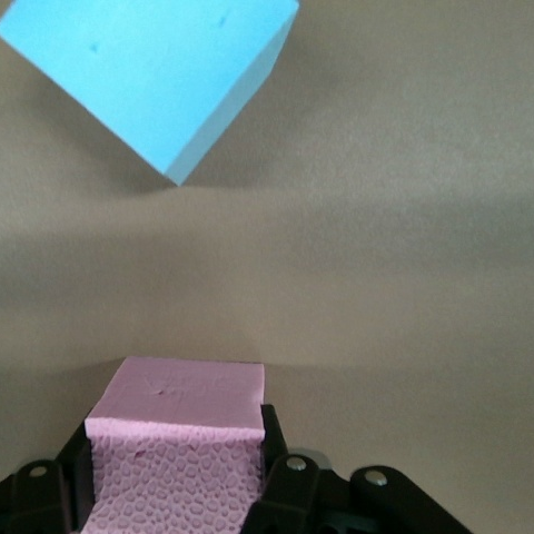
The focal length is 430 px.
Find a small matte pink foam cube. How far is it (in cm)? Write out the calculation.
Location: (176, 425)
Edge pixels: (92, 444), (259, 448)
Size in pixels = sqrt((259 - 92)**2 + (448 - 444)**2) = 167 px
Real size ~ 5.1 cm
Distance = focal length * real size / size in pixels = 430 * 5.1 / 167 = 13.1 cm
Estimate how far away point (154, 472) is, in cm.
13.0
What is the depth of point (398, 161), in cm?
17.8
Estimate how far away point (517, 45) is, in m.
0.172
